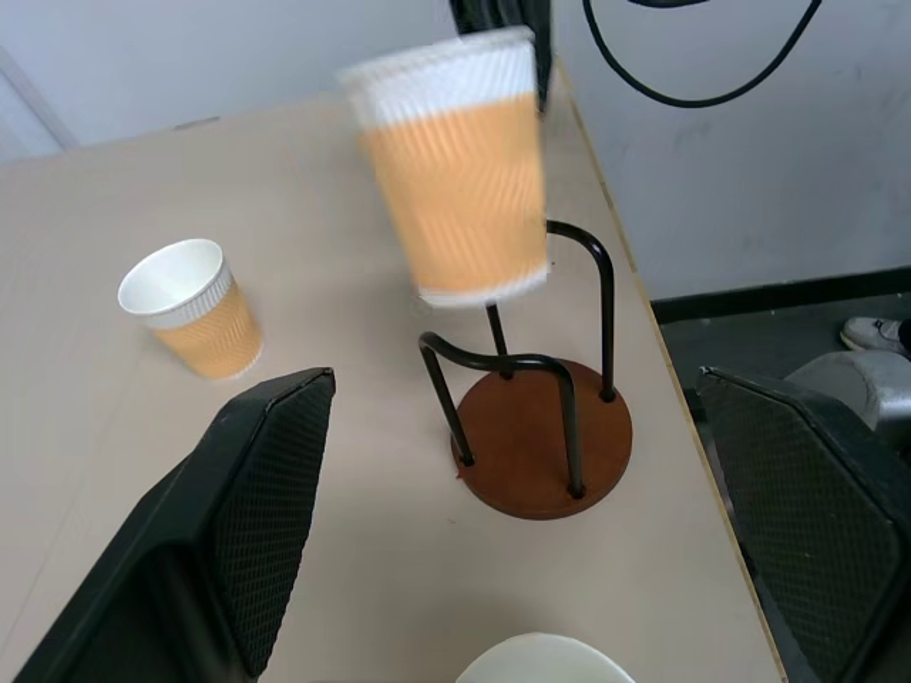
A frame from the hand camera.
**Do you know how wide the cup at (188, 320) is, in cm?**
5.9 centimetres

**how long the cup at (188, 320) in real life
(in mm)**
96 millimetres

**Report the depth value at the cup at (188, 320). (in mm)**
354 millimetres

